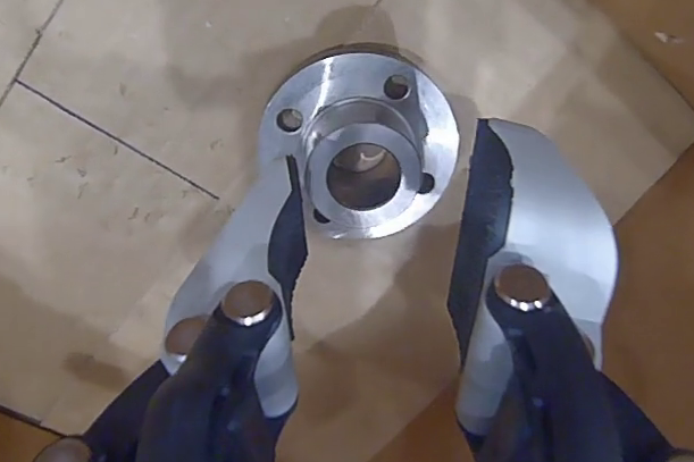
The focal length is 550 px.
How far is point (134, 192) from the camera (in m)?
0.16
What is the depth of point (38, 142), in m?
0.15
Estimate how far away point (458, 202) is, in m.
0.17
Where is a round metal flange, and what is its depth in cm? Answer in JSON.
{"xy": [369, 129], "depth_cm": 13.7}
